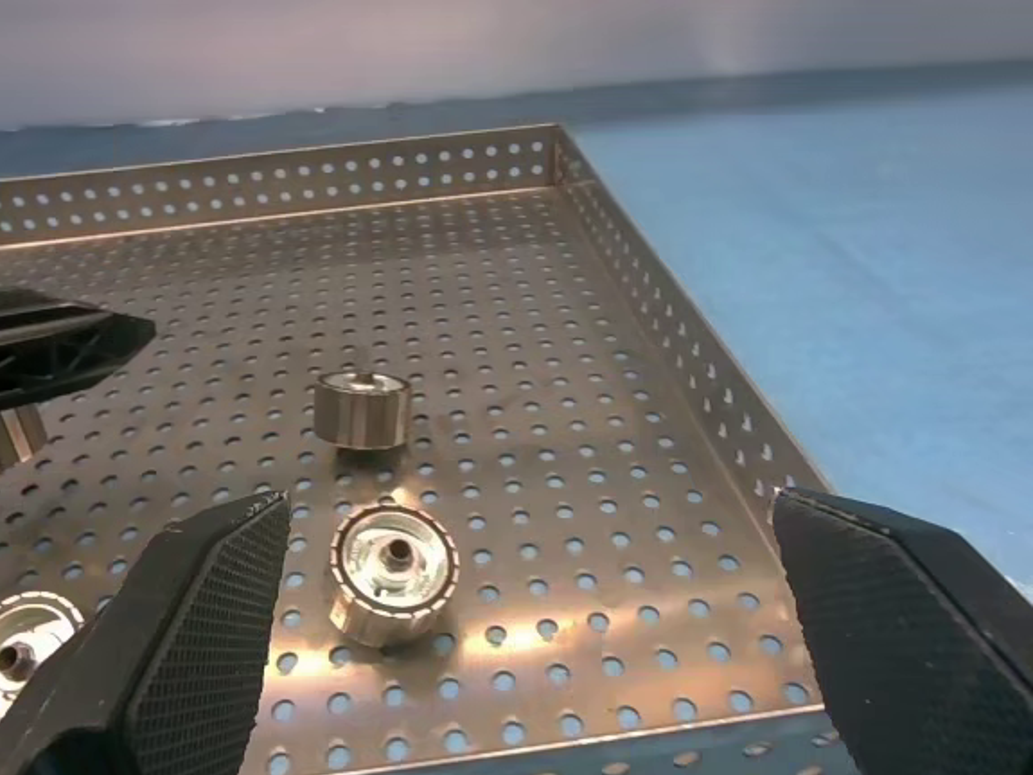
Q: Does the metal roller at pixel <360, 405> measure wider than 1 cm across?
A: yes
